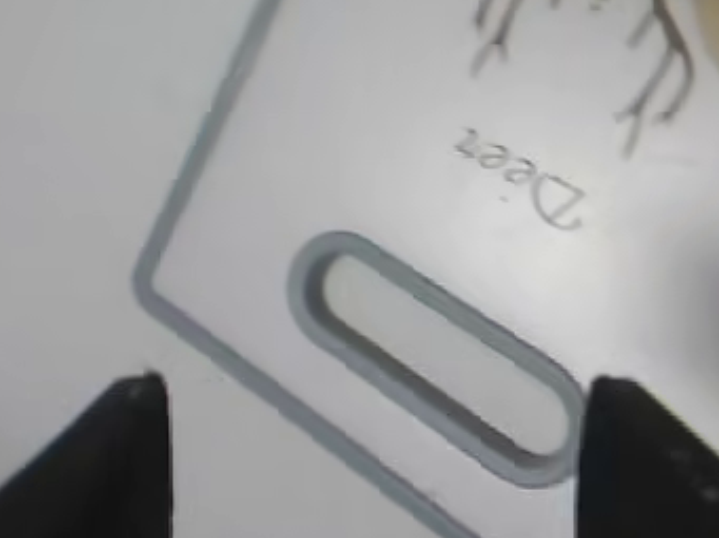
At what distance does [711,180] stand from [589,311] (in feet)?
0.18

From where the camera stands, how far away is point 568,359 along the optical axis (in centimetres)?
33.2

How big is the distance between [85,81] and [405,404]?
18.3 cm

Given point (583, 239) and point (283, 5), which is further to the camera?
point (283, 5)

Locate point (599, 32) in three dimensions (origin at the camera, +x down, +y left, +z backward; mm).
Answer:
(-74, -75, -321)

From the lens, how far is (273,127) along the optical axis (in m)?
0.37

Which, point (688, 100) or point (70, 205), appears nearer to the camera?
point (688, 100)

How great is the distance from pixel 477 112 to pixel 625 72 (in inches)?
1.93

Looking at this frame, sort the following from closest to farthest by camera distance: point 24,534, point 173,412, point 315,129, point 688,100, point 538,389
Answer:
point 24,534, point 688,100, point 538,389, point 315,129, point 173,412

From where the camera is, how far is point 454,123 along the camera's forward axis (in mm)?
344

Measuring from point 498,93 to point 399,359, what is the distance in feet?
0.31

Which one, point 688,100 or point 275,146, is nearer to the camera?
point 688,100

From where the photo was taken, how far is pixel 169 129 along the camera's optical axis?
15.52 inches

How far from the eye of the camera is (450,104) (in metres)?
0.34

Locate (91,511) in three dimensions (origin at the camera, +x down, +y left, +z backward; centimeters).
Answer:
(2.1, 2.3, -9.3)

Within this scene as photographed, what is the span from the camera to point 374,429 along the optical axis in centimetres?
36.3

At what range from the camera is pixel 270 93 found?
14.70 inches

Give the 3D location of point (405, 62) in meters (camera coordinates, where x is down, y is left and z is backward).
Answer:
(-0.071, -0.016, -0.350)

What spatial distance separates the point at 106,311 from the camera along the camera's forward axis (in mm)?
411

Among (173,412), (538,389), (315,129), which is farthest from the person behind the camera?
(173,412)

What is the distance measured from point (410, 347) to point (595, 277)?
0.222ft

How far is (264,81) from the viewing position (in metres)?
0.37

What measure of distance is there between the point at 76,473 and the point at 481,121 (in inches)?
10.29
